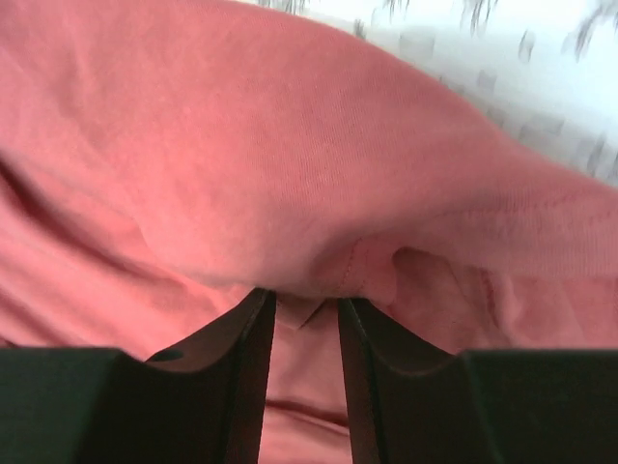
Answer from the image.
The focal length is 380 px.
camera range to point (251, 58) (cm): 12.5
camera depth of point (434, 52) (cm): 11.5
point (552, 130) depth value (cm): 11.0
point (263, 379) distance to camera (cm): 10.8
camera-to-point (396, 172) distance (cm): 10.9
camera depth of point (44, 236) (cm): 20.1
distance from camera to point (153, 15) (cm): 13.9
